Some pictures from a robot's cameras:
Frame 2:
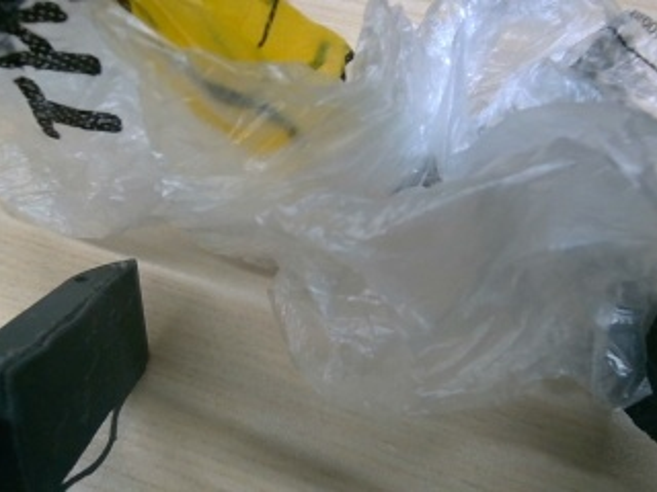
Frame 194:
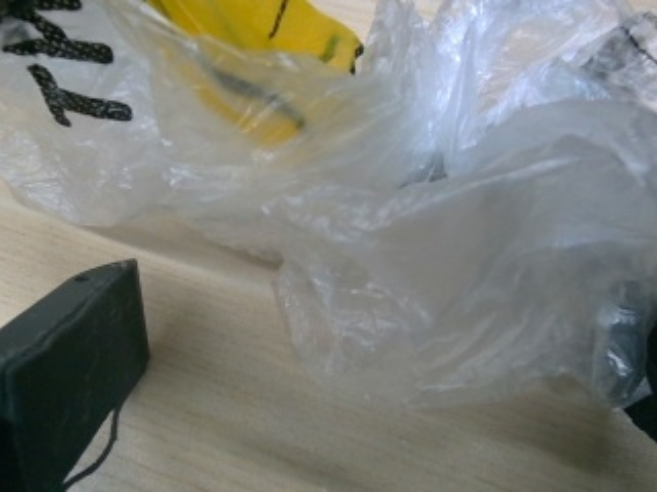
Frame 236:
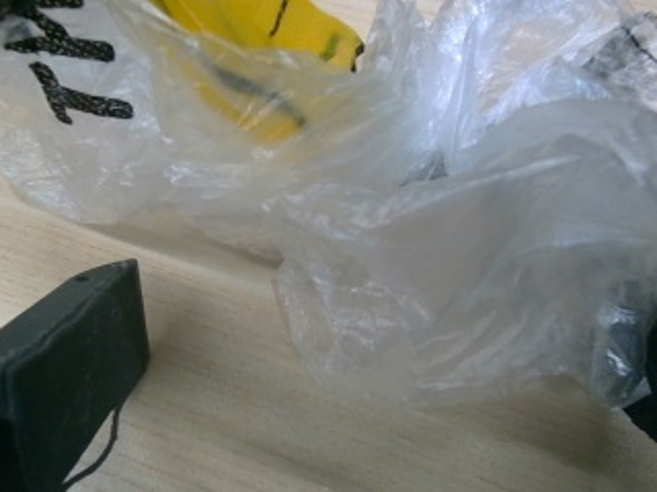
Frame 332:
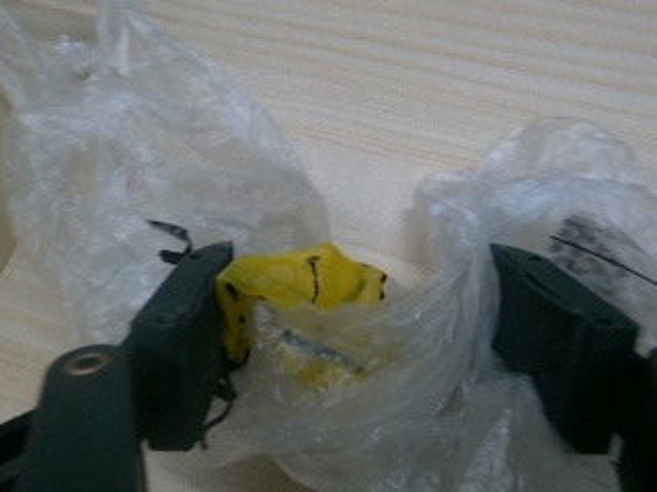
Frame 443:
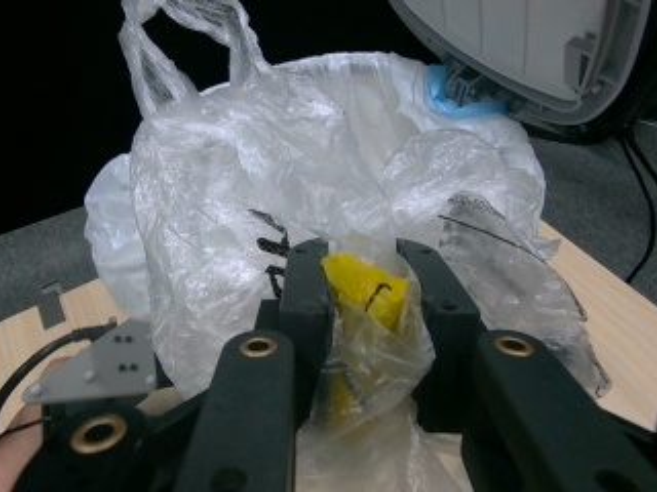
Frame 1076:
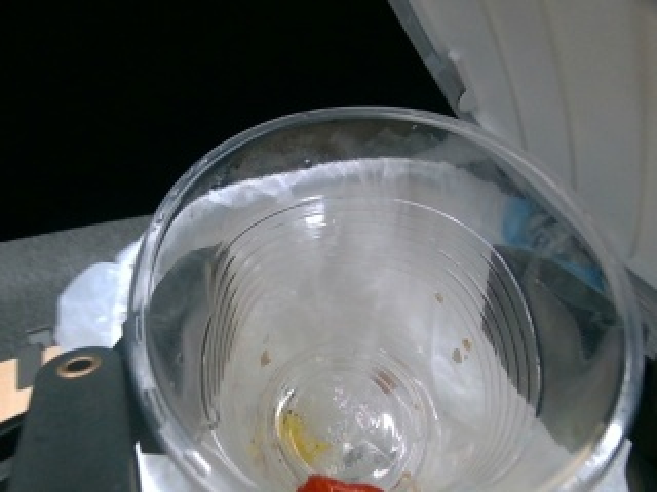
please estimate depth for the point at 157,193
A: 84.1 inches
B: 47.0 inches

B: 47.0 inches

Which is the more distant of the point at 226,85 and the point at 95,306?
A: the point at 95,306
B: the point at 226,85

B: the point at 226,85

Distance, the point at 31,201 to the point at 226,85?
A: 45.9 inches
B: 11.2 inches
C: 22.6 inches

C: 22.6 inches

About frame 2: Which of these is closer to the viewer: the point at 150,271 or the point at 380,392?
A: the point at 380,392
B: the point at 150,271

A: the point at 380,392

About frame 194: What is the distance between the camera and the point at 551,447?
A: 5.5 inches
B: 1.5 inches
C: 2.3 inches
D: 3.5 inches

D: 3.5 inches

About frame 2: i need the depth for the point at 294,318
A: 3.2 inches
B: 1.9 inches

A: 3.2 inches

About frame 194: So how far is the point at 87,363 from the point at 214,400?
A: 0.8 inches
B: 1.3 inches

B: 1.3 inches

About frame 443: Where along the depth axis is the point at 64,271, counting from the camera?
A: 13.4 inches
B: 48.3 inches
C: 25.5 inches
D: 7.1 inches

B: 48.3 inches

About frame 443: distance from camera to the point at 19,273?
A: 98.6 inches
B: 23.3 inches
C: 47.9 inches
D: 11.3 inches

C: 47.9 inches

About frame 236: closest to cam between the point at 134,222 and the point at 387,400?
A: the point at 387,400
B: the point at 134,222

A: the point at 387,400

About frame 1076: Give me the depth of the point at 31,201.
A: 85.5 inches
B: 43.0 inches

B: 43.0 inches

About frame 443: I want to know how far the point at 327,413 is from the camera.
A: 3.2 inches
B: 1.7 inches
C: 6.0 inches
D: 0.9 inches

A: 3.2 inches

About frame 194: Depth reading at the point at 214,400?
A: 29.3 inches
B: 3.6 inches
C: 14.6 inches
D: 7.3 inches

B: 3.6 inches

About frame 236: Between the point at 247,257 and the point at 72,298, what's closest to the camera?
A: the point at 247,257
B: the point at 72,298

B: the point at 72,298

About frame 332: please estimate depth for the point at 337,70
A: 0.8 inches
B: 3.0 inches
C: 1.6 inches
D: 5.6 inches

D: 5.6 inches

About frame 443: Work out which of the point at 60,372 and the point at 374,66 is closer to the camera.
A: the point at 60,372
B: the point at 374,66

A: the point at 60,372

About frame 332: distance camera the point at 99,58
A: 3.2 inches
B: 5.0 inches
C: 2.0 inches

B: 5.0 inches

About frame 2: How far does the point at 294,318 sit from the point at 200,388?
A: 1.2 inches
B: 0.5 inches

A: 1.2 inches

